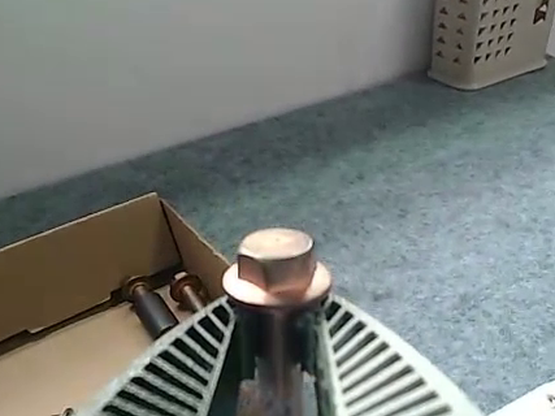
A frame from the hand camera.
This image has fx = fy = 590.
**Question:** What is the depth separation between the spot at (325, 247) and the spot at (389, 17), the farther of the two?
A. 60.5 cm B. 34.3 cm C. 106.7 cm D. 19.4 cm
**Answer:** D.

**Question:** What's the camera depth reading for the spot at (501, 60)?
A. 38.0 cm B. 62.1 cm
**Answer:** B.

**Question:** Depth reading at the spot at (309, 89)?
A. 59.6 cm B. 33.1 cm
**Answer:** A.

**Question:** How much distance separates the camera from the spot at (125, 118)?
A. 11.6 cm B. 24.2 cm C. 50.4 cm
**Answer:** C.

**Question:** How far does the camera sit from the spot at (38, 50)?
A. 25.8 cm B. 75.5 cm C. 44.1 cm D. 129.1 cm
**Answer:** C.

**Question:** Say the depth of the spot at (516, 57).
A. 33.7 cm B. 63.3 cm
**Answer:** B.

